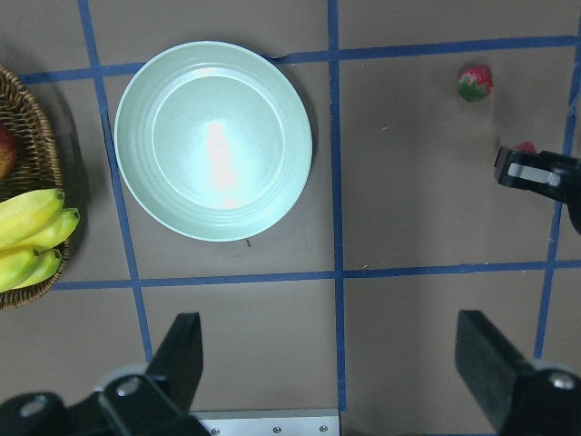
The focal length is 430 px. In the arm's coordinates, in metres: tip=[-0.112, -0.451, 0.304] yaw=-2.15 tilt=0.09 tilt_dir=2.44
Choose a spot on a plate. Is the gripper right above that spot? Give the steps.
Plate: pixel (214, 143)
Where the gripper would land: (317, 169)
Offset right in the picture ≈ -0.107 m
Offset up in the picture ≈ 0.032 m
Picture right, in the arm's axes = (cos(yaw), sin(yaw)) = (cos(-2.15), sin(-2.15)) = (-0.547, -0.837)
Picture up, in the arm's axes = (-sin(yaw), cos(yaw)) = (0.837, -0.547)
Move = offset right · picture right + offset up · picture up = -0.107 · (-0.547, -0.837) + 0.032 · (0.837, -0.547) = (0.085, 0.072) m
New position = tip + move = (-0.112, -0.451) + (0.085, 0.072) = (-0.027, -0.379) m
Length of the move = √(0.085² + 0.072²) = 0.111 m
Lined up (within 0.02 m)? 0.111 ≥ 0.02, so no
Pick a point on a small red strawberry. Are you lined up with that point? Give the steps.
Small red strawberry: pixel (475, 81)
Where the gripper would land: (317, 169)
Offset right in the picture ≈ 0.145 m
Offset up in the picture ≈ 0.087 m
Picture right, in the arm's axes = (cos(yaw), sin(yaw)) = (cos(-2.15), sin(-2.15)) = (-0.547, -0.837)
Picture up, in the arm's axes = (-sin(yaw), cos(yaw)) = (0.837, -0.547)
Move = offset right · picture right + offset up · picture up = 0.145 · (-0.547, -0.837) + 0.087 · (0.837, -0.547) = (-0.006, -0.169) m
New position = tip + move = (-0.112, -0.451) + (-0.006, -0.169) = (-0.118, -0.620) m
Length of the move = √((-0.006)² + (-0.169)²) = 0.169 m
Lined up (within 0.02 m)? 0.169 ≥ 0.02, so no
